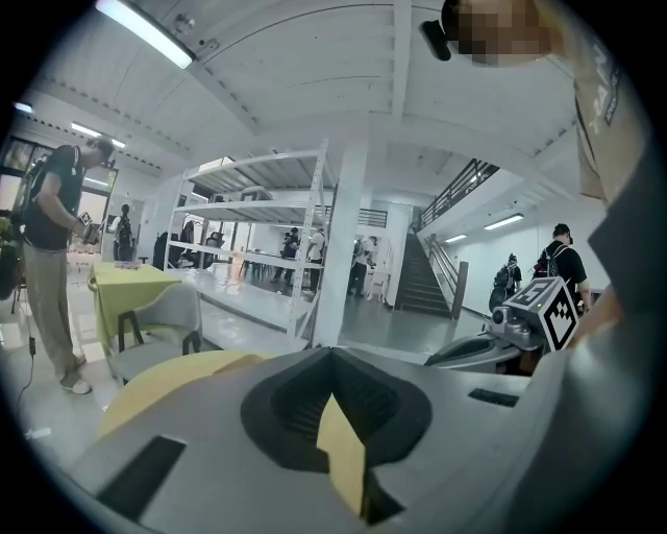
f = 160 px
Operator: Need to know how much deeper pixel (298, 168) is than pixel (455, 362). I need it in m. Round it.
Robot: Just about 1.1 m.
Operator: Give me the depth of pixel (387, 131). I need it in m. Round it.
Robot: That's 1.4 m.
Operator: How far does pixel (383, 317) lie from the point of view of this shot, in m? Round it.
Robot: 2.5 m from the camera.
